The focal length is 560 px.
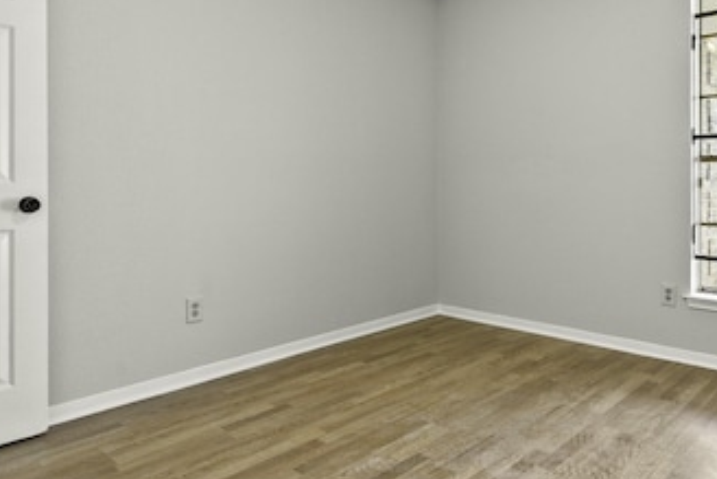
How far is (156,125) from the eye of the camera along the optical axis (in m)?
3.17

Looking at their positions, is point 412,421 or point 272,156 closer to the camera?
point 412,421

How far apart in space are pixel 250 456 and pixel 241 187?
1.62 m

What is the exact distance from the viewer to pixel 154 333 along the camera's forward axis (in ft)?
10.7

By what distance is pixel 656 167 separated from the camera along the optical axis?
327 centimetres

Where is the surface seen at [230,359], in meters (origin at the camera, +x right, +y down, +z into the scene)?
(-0.71, 0.68, 3.54)

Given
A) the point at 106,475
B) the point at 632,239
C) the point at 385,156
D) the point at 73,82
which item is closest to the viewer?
the point at 106,475

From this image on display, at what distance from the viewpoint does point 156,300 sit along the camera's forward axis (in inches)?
128

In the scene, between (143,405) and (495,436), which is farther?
(143,405)

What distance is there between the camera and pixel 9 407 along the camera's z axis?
8.99 ft

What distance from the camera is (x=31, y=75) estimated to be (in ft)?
8.81

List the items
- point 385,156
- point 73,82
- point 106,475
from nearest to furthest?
point 106,475, point 73,82, point 385,156

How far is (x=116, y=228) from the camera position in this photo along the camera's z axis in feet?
10.2

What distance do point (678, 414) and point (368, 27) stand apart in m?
3.21

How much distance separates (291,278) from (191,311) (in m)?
0.68

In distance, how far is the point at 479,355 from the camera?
361 cm

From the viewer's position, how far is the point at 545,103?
3846mm

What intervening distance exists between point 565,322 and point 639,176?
3.85 feet

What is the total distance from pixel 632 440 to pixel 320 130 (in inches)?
105

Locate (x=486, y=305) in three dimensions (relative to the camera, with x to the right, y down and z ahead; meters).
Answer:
(1.05, 0.51, 4.41)

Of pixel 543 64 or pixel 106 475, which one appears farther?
pixel 543 64

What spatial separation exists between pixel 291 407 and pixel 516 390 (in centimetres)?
117

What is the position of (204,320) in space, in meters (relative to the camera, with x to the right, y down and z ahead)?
(-0.83, 0.44, 3.42)
